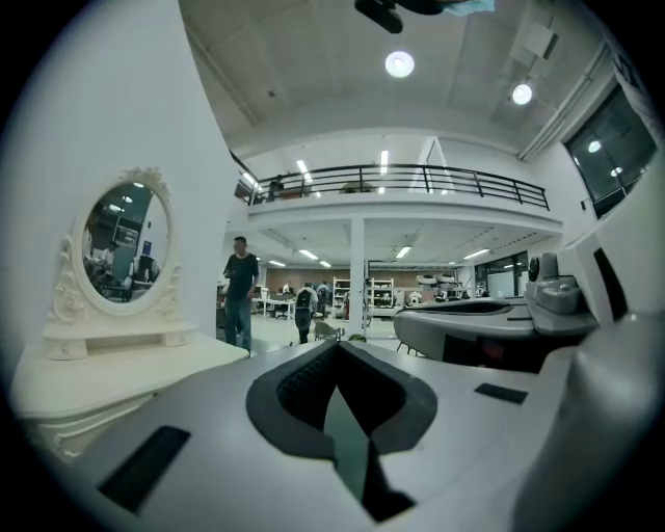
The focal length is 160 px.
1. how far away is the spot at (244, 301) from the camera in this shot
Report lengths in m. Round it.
2.09m
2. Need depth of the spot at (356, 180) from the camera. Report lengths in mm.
2918mm
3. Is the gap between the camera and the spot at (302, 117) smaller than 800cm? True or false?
true
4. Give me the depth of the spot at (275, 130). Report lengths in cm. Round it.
336cm
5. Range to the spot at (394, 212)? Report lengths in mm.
2555mm
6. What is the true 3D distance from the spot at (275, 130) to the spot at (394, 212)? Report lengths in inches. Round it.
153in
